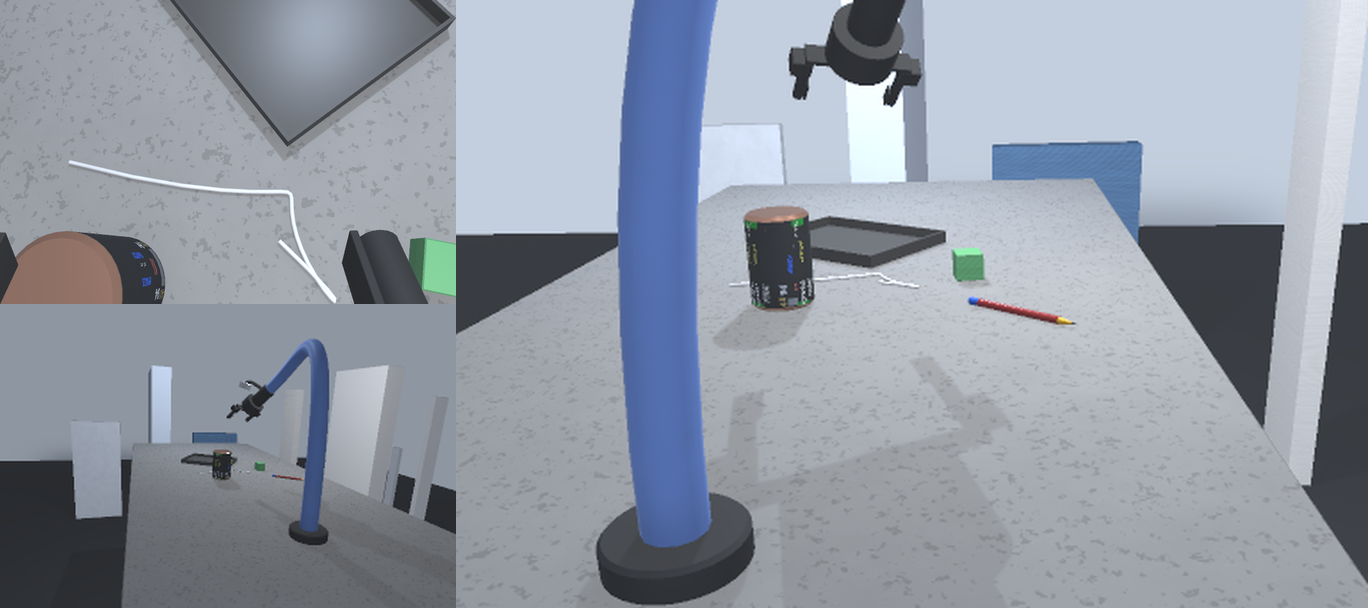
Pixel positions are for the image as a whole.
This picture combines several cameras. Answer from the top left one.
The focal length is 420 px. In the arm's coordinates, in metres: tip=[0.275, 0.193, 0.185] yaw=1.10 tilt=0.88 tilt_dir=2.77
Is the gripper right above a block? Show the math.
Block: at (439, 266)
Going straight down, the gripper lands at: (238, 249)
Offset right in the picture ≈ 0.139 m
Offset up in the picture ≈ -0.012 m
Picture right, in the arm's axes = (cos(yaw), sin(yaw)) = (cos(1.10), sin(1.10)) = (0.454, 0.891)
Picture up, in the arm's axes = (-sin(yaw), cos(yaw)) = (-0.891, 0.454)
Move = offset right · picture right + offset up · picture up = 0.139 · (0.454, 0.891) + (-0.012) · (-0.891, 0.454) = (0.074, 0.118) m
Goal = tip + move = (0.275, 0.193) + (0.074, 0.118) = (0.349, 0.311) m
Distance to move = √(0.074² + 0.118²) = 0.139 m
Lined up (within 0.02 m)? 0.139 ≥ 0.02, so no
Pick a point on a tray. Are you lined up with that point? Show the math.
Tray: at (296, 15)
Going straight down, the gripper lands at: (238, 249)
Offset right in the picture ≈ 0.058 m
Offset up in the picture ≈ 0.205 m
Picture right, in the arm's axes = (cos(yaw), sin(yaw)) = (cos(1.10), sin(1.10)) = (0.454, 0.891)
Picture up, in the arm's axes = (-sin(yaw), cos(yaw)) = (-0.891, 0.454)
Move = offset right · picture right + offset up · picture up = 0.058 · (0.454, 0.891) + 0.205 · (-0.891, 0.454) = (-0.156, 0.145) m
Goal = tip + move = (0.275, 0.193) + (-0.156, 0.145) = (0.119, 0.338) m
Distance to move = √((-0.156)² + 0.145²) = 0.213 m
Lined up (within 0.02 m)? 0.213 ≥ 0.02, so no
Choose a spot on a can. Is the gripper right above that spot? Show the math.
Can: at (86, 271)
Going straight down, the gripper lands at: (238, 249)
Offset right in the picture ≈ -0.078 m
Offset up in the picture ≈ -0.010 m
Picture right, in the arm's axes = (cos(yaw), sin(yaw)) = (cos(1.10), sin(1.10)) = (0.454, 0.891)
Picture up, in the arm's axes = (-sin(yaw), cos(yaw)) = (-0.891, 0.454)
Move = offset right · picture right + offset up · picture up = -0.078 · (0.454, 0.891) + (-0.010) · (-0.891, 0.454) = (-0.027, -0.074) m
Goal = tip + move = (0.275, 0.193) + (-0.027, -0.074) = (0.248, 0.119) m
Distance to move = √((-0.027)² + (-0.074)²) = 0.079 m
Lined up (within 0.02 m)? 0.079 ≥ 0.02, so no
